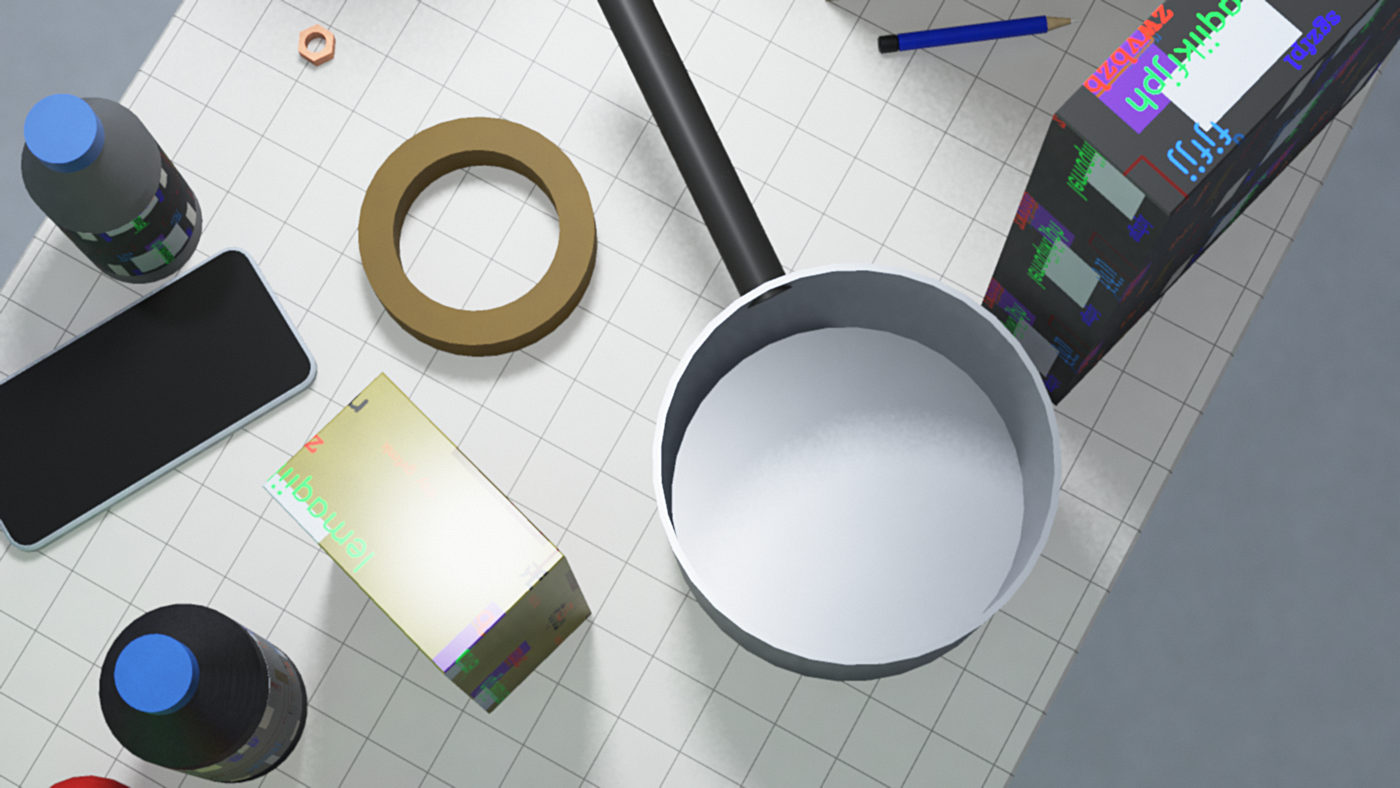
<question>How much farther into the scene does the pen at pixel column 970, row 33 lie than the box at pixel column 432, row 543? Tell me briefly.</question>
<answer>Something like 216 millimeters.</answer>
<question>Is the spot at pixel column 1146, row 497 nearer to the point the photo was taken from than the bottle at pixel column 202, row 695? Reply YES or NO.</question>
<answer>NO</answer>
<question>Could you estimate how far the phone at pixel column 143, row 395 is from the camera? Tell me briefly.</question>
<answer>Close to 1125 millimeters.</answer>
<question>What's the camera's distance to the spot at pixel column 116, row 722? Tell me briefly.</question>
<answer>Approximately 986 millimeters.</answer>
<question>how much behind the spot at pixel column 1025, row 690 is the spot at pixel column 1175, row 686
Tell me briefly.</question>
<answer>About 877 millimeters further away.</answer>
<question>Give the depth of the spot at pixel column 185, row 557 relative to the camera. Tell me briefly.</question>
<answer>Roughly 1117 millimeters from the viewpoint.</answer>
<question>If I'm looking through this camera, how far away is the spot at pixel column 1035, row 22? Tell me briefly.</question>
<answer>About 1156 millimeters.</answer>
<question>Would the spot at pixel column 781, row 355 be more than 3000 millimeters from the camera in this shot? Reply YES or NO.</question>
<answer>NO</answer>
